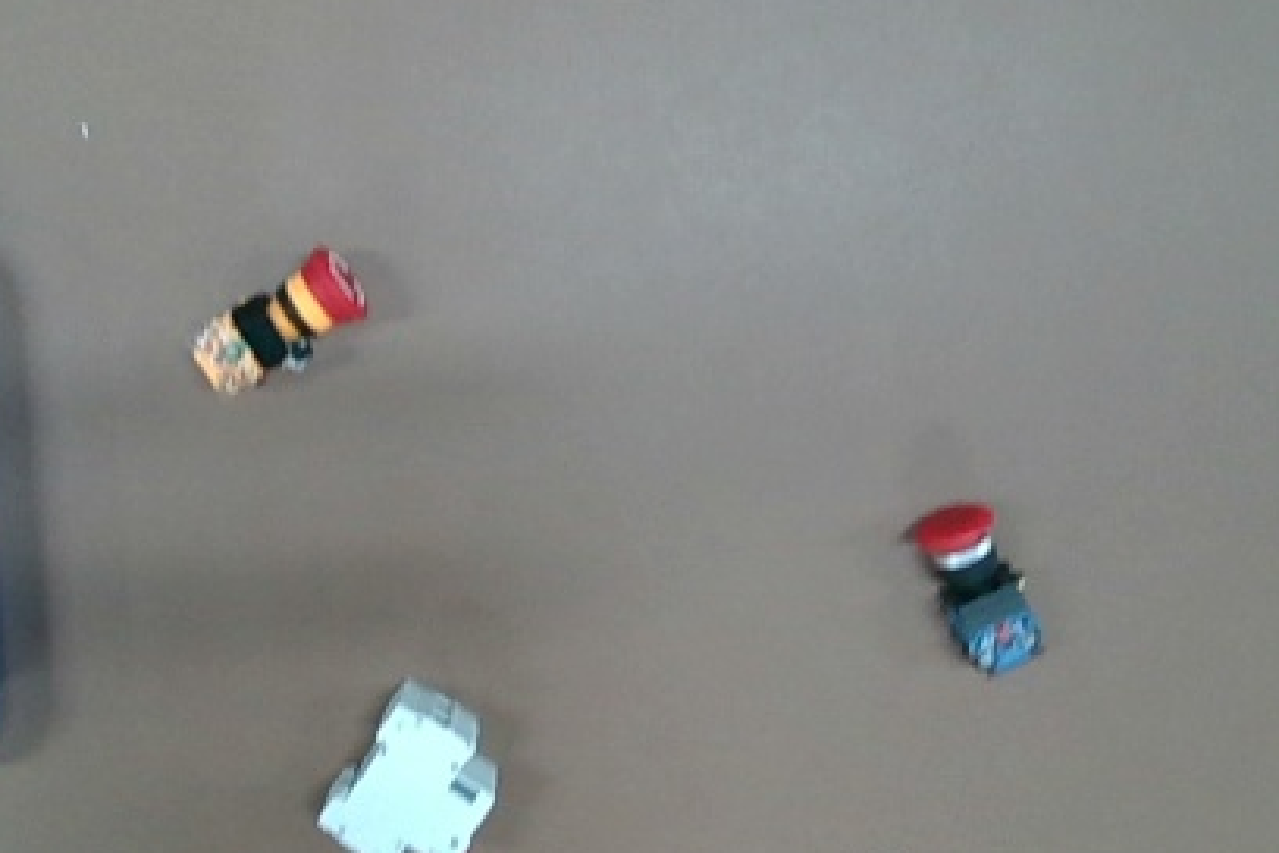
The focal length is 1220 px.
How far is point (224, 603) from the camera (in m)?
0.60
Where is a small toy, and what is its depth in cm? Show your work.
Location: (415, 794)
Endpoints: (369, 753), (475, 826)
Size in the image = √((475 - 369)² + (826 - 753)²) = 129 px
Actual size ≈ 6.2 cm
Distance = focal length · actual size / size in the image = 1220 · 6.2 / 129 = 58.6 cm
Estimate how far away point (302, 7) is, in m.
0.56
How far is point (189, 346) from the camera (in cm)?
57.9
